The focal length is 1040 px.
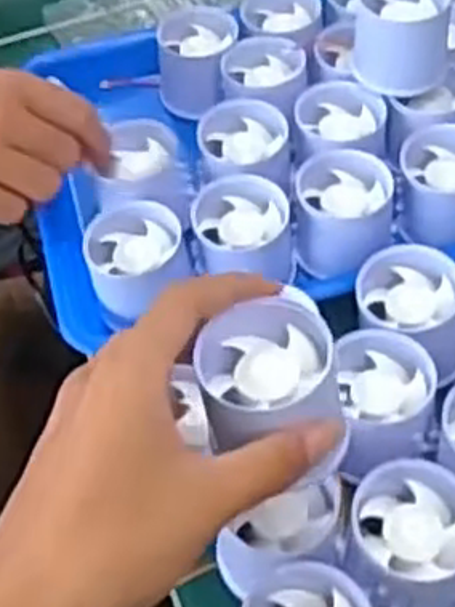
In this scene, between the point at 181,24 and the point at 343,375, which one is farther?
the point at 181,24

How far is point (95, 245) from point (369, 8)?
0.20 meters

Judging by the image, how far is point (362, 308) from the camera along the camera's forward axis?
513 mm

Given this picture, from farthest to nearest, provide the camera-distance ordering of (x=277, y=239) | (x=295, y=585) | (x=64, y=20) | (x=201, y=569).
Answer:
(x=64, y=20) → (x=277, y=239) → (x=201, y=569) → (x=295, y=585)

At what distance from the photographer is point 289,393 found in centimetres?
38.8

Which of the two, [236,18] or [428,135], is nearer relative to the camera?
[428,135]

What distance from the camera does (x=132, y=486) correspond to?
0.34 metres

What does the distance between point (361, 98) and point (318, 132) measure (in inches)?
1.38

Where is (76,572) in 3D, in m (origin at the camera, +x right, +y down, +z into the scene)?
(-0.046, 0.081, 0.327)

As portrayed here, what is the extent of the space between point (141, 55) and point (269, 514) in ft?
1.14

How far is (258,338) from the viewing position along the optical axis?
1.332 feet

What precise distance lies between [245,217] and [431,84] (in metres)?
0.14

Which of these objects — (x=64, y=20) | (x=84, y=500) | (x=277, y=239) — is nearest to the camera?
(x=84, y=500)

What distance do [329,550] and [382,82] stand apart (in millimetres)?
269

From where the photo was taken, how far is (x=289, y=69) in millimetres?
623

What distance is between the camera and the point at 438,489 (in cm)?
45.3

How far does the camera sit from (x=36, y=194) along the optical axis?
54.4 centimetres

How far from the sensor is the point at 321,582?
1.435ft

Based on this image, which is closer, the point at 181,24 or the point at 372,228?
the point at 372,228

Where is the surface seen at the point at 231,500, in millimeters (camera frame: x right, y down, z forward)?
(1, 65, 358)

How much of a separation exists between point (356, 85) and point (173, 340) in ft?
0.94

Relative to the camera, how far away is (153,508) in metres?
0.34

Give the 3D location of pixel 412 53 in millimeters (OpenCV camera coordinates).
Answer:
(104, -140, 574)
